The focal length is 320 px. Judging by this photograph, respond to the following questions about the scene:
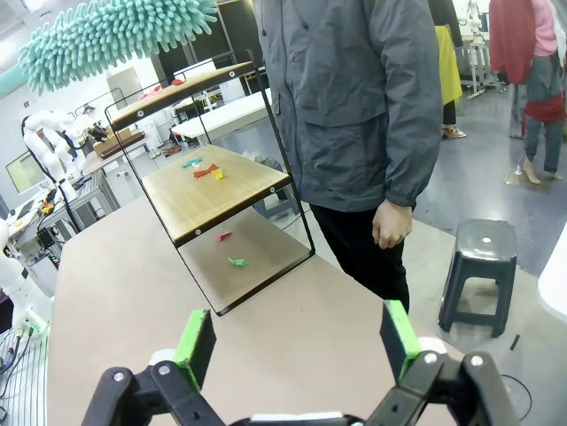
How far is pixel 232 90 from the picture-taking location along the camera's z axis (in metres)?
5.63

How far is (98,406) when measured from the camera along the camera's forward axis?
0.250ft

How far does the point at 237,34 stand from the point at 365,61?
24.438 feet

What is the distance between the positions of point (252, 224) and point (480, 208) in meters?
1.65

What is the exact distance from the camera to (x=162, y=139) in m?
5.38

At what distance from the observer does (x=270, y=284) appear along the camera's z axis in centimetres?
54.3

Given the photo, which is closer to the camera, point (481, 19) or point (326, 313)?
point (326, 313)

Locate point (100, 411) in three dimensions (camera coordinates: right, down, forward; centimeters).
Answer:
(-5.7, 5.9, 7.4)

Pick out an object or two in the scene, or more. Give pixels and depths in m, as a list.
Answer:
- glossy grey floor (496, 169): 2.018 m
- black stool (483, 266): 0.986 m

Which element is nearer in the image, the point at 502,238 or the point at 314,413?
the point at 314,413

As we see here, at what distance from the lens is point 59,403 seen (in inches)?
15.97

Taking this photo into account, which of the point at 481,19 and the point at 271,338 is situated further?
the point at 481,19

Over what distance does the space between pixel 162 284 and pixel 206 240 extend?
152 millimetres

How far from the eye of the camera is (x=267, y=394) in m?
0.37

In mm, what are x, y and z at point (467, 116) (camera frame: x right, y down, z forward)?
(2028, -1154, 3002)

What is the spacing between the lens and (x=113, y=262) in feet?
2.54

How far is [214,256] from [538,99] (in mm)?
1977

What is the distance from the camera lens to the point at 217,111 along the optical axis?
2285 millimetres
